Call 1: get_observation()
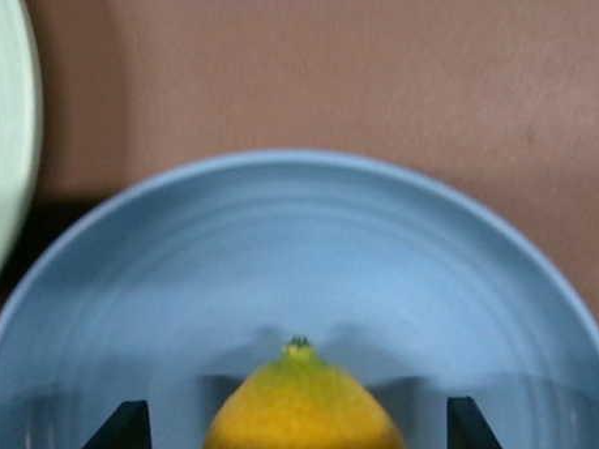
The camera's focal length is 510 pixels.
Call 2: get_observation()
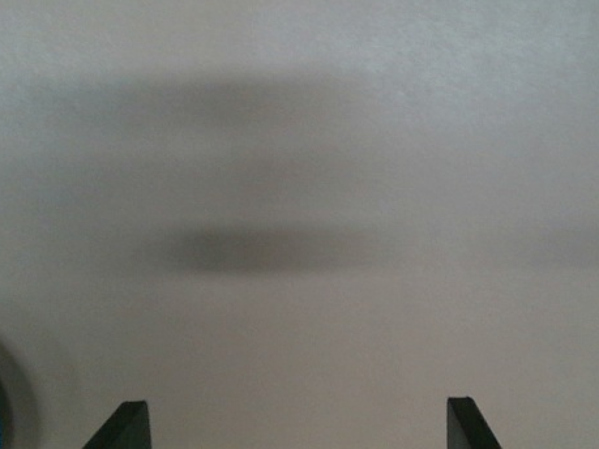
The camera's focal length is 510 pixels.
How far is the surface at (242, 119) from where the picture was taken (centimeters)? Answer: 32.7cm
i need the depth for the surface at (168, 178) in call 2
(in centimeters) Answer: 34.2cm
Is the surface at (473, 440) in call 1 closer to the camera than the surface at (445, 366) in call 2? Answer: yes
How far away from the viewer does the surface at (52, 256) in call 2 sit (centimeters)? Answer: 36.5cm
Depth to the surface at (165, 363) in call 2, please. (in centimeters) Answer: 38.4cm
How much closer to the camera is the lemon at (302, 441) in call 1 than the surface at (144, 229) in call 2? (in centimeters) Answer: 23.3cm
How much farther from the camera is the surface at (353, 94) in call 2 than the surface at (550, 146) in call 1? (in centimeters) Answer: 16.2cm
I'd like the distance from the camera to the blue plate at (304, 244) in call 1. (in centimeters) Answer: 15.7cm
